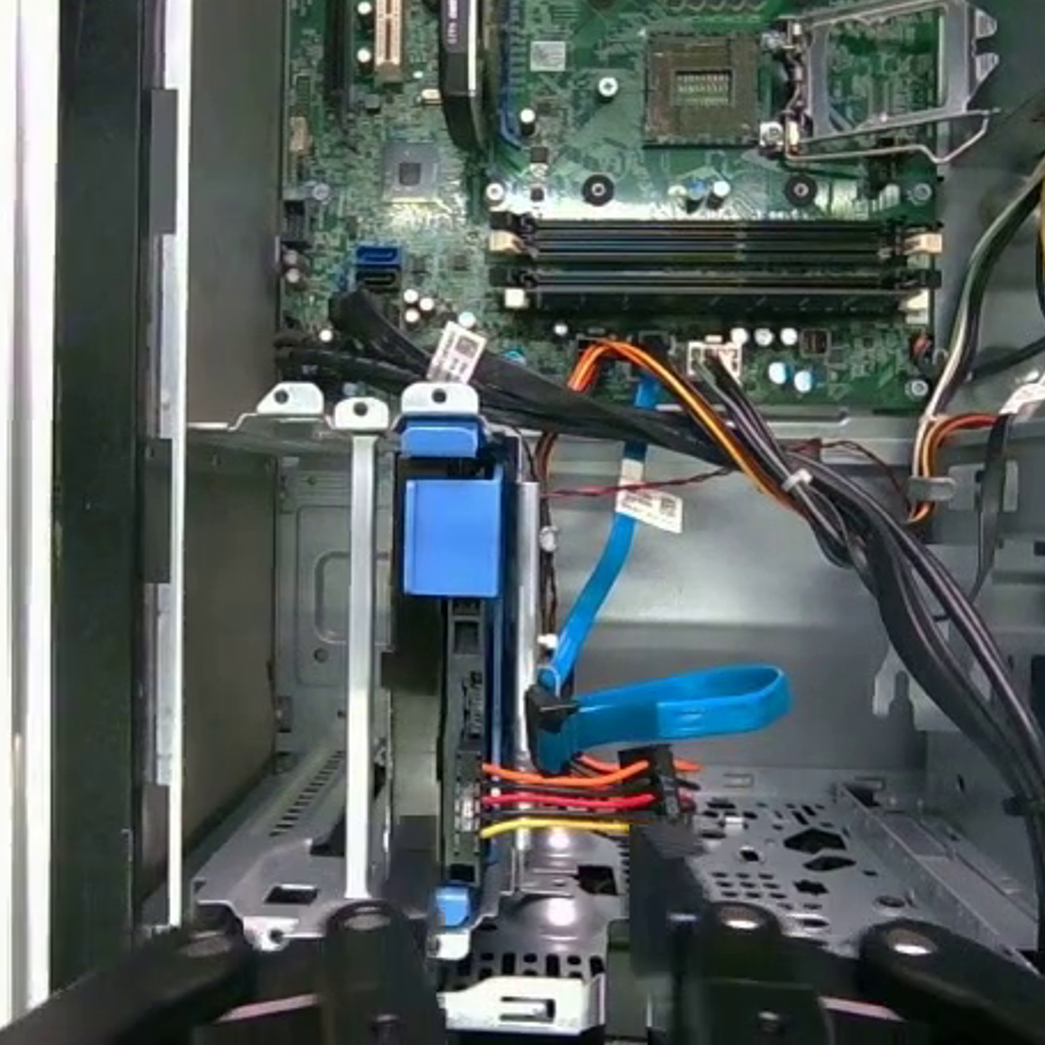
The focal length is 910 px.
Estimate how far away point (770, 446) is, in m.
0.286
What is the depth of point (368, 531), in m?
0.211
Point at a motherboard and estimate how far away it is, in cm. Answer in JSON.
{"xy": [540, 148], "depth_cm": 34.4}
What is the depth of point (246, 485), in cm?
32.5
